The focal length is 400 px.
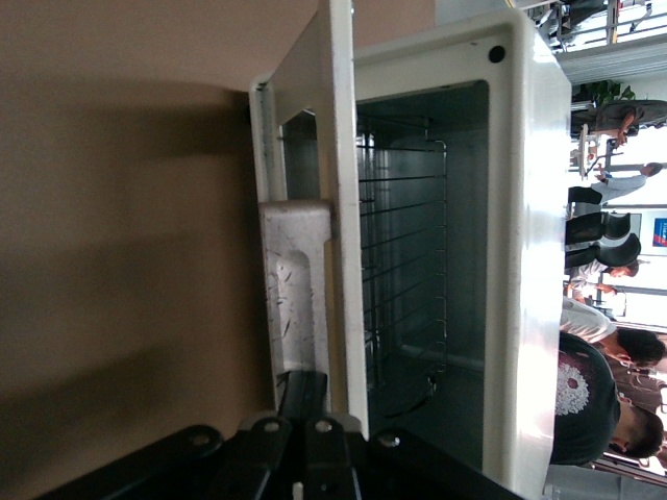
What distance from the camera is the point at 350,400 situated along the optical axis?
0.142 meters

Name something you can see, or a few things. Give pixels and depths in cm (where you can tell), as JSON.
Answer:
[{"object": "oven door", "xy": [344, 156], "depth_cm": 12.8}, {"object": "grey handle", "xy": [297, 282], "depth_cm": 14.8}, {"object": "rack", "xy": [401, 261]}]

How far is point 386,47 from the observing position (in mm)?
219

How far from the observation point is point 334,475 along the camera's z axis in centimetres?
8.0

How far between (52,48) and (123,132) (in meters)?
0.051

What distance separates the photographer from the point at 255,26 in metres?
0.323

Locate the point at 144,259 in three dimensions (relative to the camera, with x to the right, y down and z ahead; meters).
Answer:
(-0.124, 0.006, 0.256)

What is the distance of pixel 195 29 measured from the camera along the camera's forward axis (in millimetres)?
277

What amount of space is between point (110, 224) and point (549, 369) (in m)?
0.337

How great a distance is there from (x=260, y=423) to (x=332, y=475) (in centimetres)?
3.4

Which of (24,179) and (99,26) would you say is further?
(99,26)

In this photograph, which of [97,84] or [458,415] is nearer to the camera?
[97,84]

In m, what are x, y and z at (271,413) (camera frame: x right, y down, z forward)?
(-0.019, 0.047, 0.116)

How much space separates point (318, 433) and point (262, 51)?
316 mm

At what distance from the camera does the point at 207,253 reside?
0.970 feet

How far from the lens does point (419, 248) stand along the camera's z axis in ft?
1.477

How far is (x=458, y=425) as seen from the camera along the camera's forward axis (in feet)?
1.187
